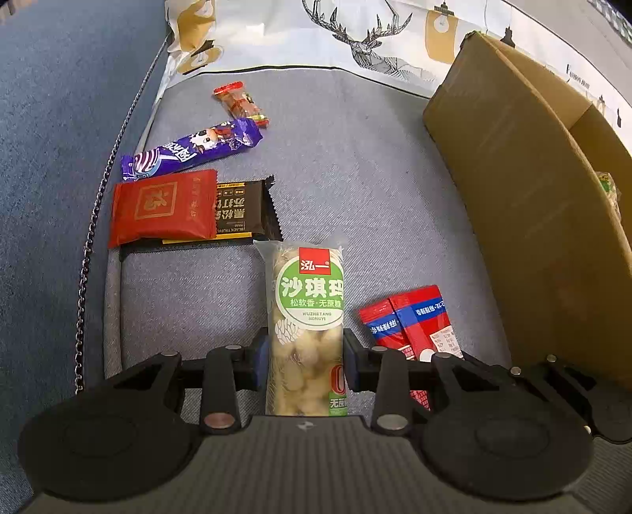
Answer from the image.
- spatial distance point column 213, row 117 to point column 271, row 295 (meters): 0.194
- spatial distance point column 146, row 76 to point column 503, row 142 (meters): 0.335
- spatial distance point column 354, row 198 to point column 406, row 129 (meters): 0.122
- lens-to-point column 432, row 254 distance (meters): 0.216
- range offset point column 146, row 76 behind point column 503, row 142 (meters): 0.033
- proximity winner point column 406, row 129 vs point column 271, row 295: point column 271, row 295
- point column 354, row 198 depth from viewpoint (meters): 0.225
